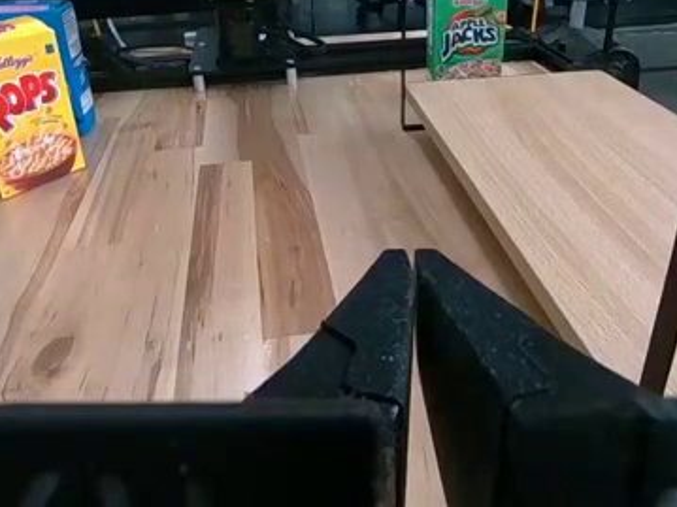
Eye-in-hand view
1. Determine the left-right offset of the yellow cereal box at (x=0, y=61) from the fingertips. A rough figure will do.
left by 275 mm
2. find the forward offset of the yellow cereal box from the fingertips along the gripper's pointing direction
A rough figure will do.
about 352 mm
